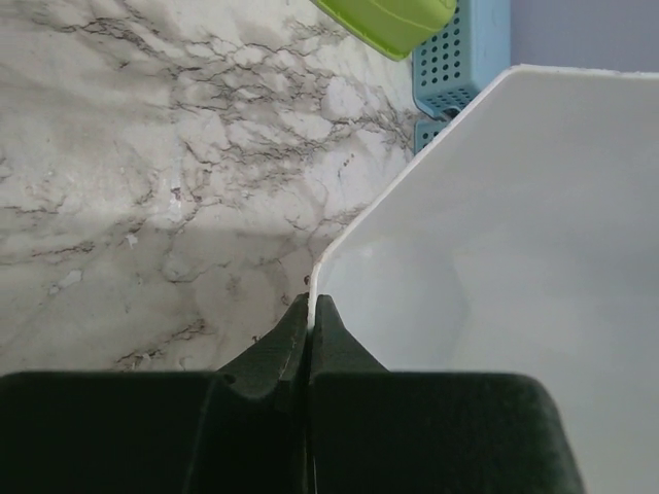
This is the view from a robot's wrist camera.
(1) is there a white container here
Yes or no?
Solution: Yes
(2) Estimate how far from the lens the green tub is. It may not be in the frame, in which case answer "null".
Solution: 458 mm or so.
